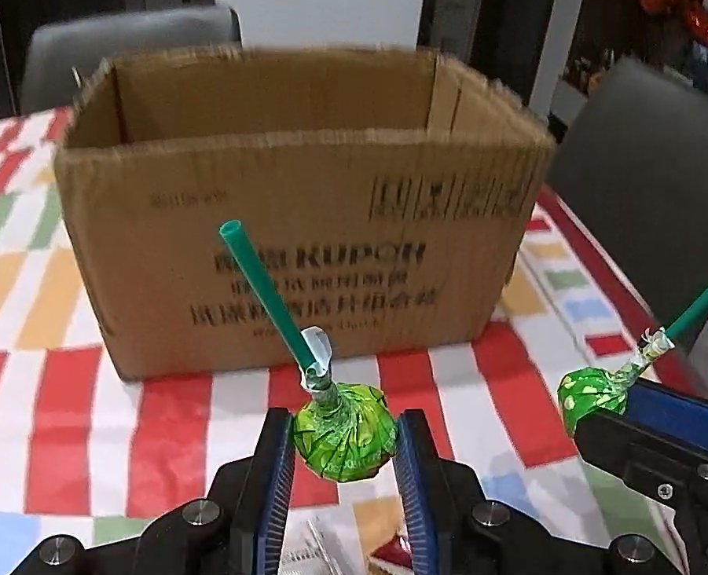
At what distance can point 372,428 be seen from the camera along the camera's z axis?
109 millimetres

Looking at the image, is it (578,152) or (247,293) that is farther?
(578,152)

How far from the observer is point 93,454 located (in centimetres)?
22.3

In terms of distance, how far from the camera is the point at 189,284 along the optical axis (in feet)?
0.716

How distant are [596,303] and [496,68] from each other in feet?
10.256

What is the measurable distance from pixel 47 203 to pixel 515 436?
43.8 cm

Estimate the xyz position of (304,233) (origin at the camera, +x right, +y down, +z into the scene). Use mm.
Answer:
(-22, -24, 213)

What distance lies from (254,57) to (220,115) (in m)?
0.046

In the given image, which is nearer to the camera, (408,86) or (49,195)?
(408,86)

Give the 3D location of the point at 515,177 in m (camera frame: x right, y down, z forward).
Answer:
(0.076, -0.052, 0.216)

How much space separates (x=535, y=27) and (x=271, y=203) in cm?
291.4

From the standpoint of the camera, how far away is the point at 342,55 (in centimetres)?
29.4

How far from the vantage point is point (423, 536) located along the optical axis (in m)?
0.079

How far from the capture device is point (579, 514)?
22.5 cm

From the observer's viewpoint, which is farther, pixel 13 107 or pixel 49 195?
pixel 13 107

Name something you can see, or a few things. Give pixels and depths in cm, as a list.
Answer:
- open cardboard box (304, 215): 20.6 cm
- green-wrapped lollipop (343, 441): 10.7 cm

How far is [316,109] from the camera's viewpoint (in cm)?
31.7

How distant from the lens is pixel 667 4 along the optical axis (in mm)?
1760
